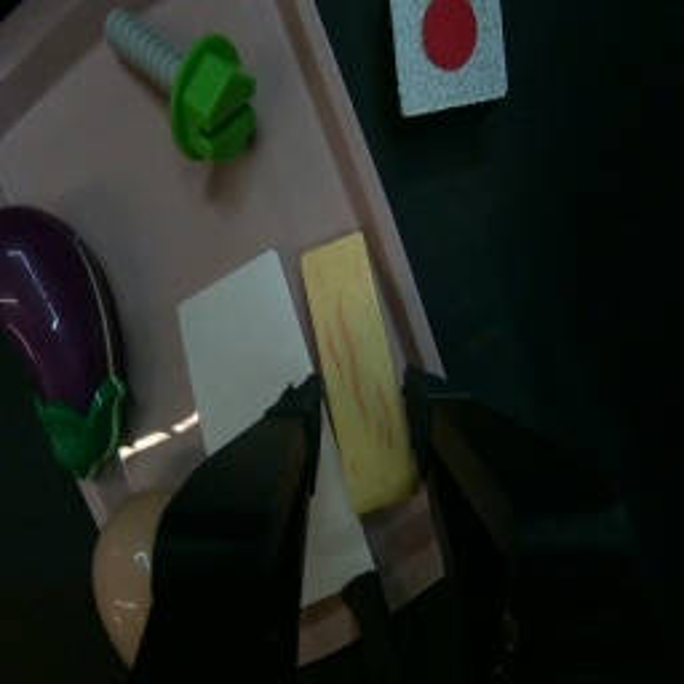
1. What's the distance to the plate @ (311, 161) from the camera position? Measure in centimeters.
17
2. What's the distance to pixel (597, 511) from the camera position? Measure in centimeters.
7
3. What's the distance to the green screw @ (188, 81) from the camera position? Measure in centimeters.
14
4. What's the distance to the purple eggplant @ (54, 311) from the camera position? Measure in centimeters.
15
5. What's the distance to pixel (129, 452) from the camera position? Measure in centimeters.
18
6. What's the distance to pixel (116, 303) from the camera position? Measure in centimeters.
18
